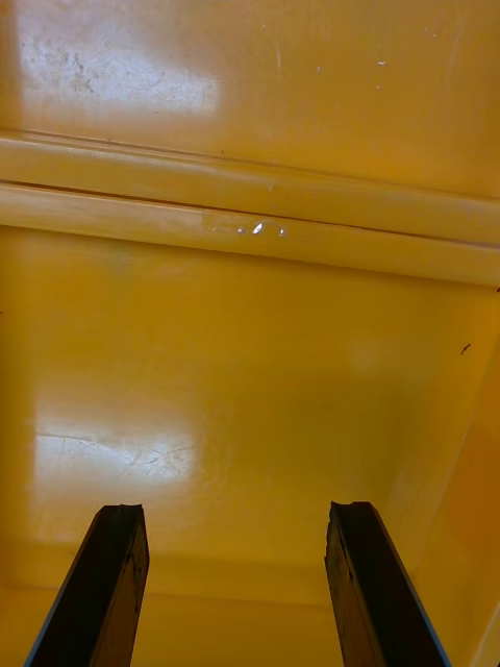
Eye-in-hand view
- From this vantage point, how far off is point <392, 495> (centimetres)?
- About 27.6 centimetres from the camera.
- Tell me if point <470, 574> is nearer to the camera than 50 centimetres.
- yes
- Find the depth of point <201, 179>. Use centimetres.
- About 14.8 centimetres from the camera.
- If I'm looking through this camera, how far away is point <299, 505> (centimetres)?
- 27.7 centimetres, roughly.
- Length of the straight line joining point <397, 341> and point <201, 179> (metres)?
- 0.153 metres or so.
